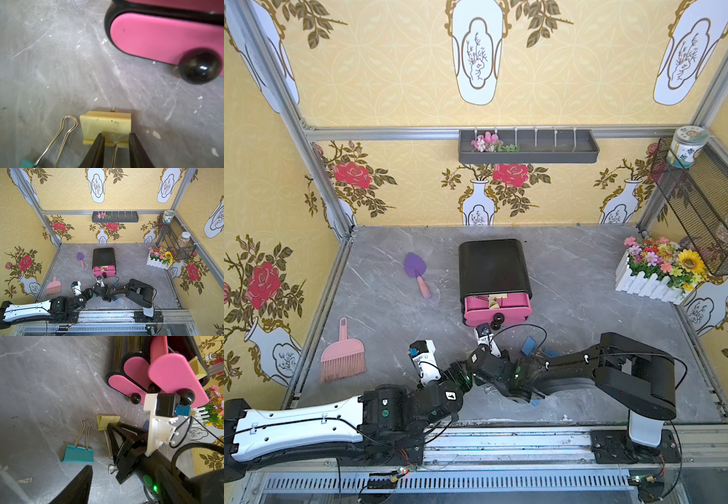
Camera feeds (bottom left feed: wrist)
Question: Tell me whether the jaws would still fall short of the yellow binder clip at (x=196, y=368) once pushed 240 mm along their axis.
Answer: No

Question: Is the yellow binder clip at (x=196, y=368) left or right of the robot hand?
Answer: Right

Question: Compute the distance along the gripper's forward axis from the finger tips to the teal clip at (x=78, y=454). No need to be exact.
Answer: Approx. 6 cm

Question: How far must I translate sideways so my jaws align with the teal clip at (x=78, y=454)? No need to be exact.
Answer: Left: 8 cm

